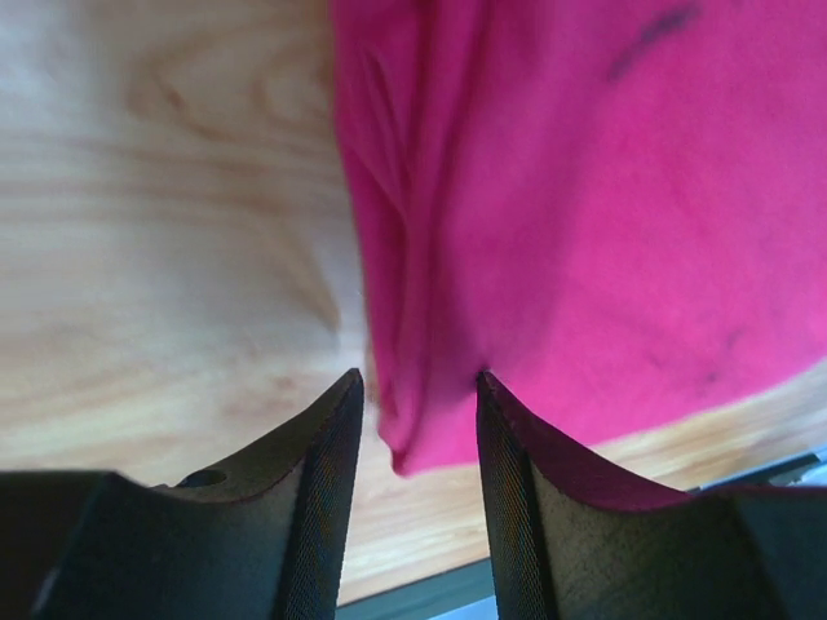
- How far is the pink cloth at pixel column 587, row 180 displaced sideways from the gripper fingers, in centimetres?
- That's 3.9 centimetres to the right.
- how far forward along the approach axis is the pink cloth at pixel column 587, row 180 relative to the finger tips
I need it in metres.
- Roughly 0.017 metres ahead of the tips.
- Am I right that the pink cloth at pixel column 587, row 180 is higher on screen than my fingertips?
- Yes.
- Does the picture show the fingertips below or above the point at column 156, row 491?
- The fingertips appear above the point at column 156, row 491 in the picture.
